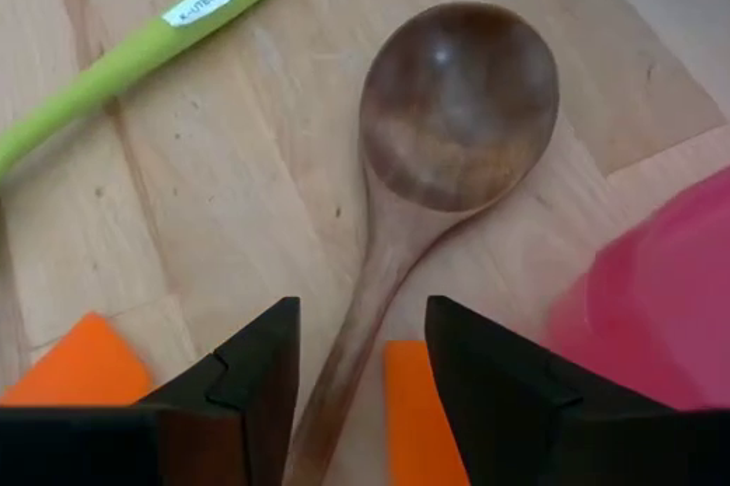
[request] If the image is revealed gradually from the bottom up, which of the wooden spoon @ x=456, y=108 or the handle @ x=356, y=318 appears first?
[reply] the handle
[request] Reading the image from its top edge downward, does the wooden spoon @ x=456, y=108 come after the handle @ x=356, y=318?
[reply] no
